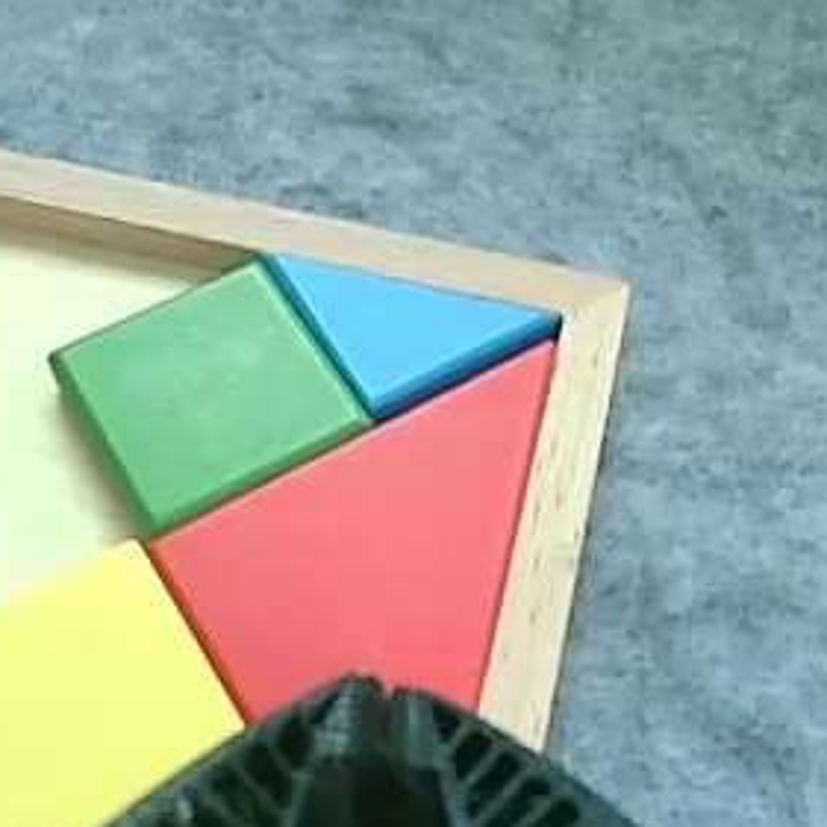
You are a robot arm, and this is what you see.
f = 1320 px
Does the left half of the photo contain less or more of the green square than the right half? More.
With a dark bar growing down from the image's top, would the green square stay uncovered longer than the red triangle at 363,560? No.
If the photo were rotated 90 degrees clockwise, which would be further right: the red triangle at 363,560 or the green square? The green square.
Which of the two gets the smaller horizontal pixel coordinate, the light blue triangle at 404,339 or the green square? The green square.
